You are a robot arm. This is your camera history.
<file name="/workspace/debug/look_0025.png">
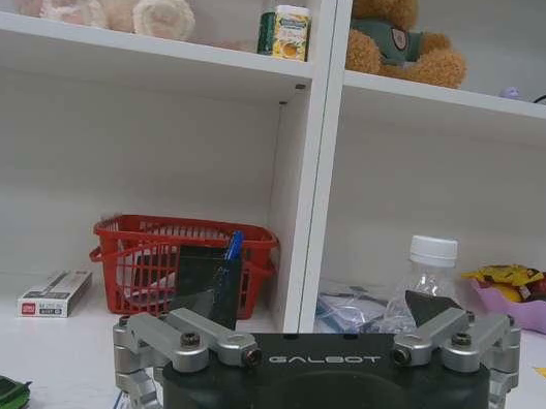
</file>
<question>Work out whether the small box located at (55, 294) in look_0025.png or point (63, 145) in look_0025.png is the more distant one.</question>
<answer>Point (63, 145) in look_0025.png.</answer>
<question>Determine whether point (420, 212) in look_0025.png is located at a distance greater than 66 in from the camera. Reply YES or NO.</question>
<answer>NO.</answer>
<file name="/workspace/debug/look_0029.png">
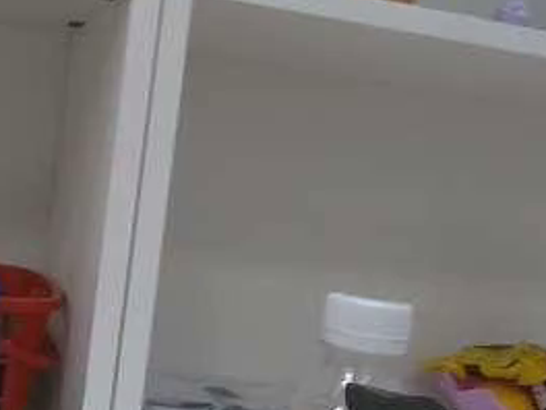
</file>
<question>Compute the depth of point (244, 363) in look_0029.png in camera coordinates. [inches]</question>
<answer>Roughly 31.2 in.</answer>
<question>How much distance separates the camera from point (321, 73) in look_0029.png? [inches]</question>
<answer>Roughly 30.4 in.</answer>
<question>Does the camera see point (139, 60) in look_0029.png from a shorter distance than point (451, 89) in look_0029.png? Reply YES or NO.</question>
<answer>YES.</answer>
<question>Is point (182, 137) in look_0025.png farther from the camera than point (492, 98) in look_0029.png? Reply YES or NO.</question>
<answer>NO.</answer>
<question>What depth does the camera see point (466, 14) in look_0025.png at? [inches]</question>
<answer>Roughly 29.2 in.</answer>
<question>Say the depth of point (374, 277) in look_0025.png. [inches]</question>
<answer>Roughly 30.1 in.</answer>
